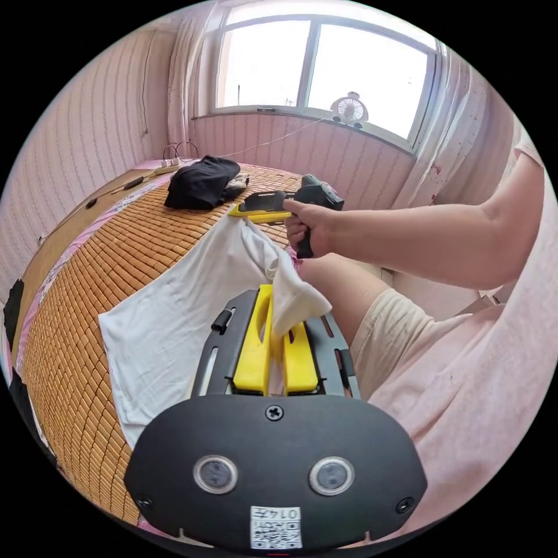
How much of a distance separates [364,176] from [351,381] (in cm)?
174.9

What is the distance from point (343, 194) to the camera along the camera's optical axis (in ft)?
4.71

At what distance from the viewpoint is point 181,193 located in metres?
0.57

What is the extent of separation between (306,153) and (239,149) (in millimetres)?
748

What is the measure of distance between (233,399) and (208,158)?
1.02m

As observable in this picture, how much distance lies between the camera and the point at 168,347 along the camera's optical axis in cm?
28.5

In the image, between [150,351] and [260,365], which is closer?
[260,365]

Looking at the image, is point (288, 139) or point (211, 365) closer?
point (211, 365)

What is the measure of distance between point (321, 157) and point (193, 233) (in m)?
1.43

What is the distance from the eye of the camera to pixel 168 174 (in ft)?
2.90

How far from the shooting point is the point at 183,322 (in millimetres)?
318

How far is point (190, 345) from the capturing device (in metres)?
0.30

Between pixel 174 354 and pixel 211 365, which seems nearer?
pixel 211 365

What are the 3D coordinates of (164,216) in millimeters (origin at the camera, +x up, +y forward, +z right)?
(293, 566, -500)

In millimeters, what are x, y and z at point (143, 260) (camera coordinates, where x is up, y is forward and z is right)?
(78, 419, -442)

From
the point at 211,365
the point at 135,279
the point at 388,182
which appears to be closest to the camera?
the point at 211,365

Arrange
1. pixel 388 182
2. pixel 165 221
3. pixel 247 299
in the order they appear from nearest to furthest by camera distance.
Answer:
pixel 247 299, pixel 165 221, pixel 388 182

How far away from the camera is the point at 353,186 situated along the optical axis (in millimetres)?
1342

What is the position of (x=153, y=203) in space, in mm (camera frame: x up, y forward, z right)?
(420, 631, -656)

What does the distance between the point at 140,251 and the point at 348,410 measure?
0.66 meters

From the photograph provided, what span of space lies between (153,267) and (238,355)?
1.658ft

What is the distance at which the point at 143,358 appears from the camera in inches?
10.08

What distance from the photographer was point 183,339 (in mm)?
301
